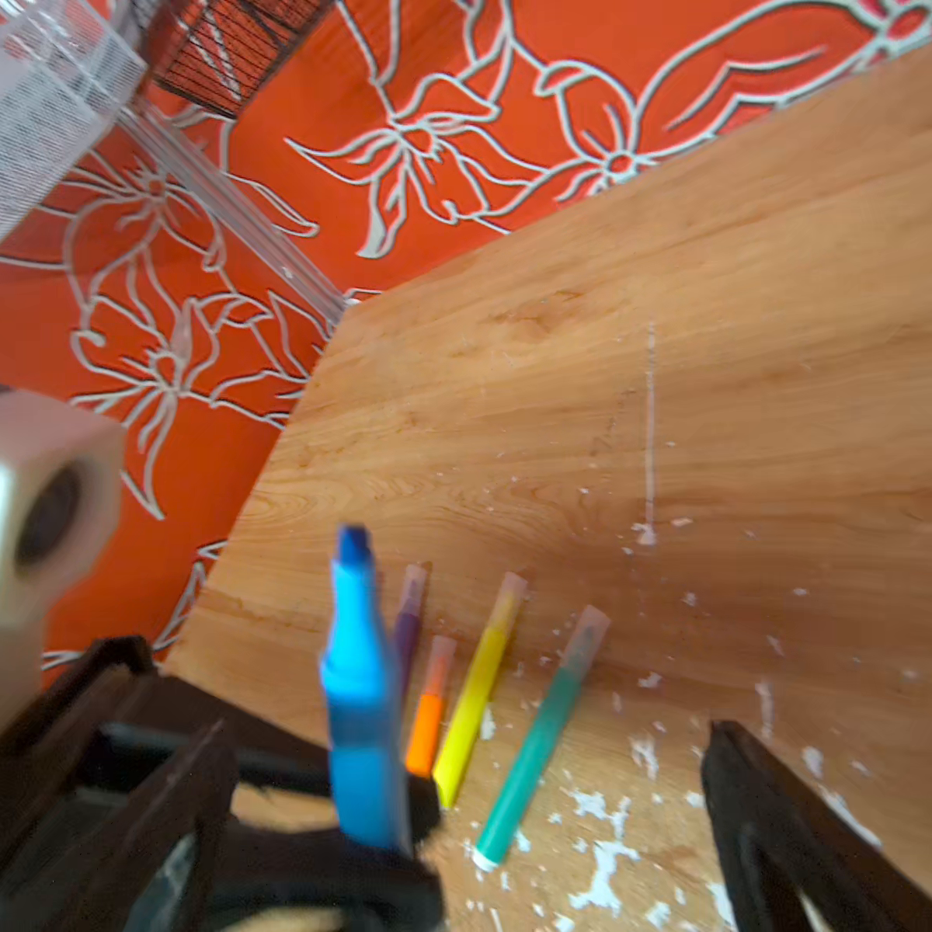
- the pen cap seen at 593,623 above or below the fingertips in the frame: above
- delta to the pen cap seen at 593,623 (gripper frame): 7 cm right, 12 cm down and 16 cm forward
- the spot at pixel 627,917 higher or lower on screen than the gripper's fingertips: lower
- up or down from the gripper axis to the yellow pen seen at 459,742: down
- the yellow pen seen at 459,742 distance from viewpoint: 31 cm
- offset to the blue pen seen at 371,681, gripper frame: 3 cm left, 3 cm down and 4 cm forward
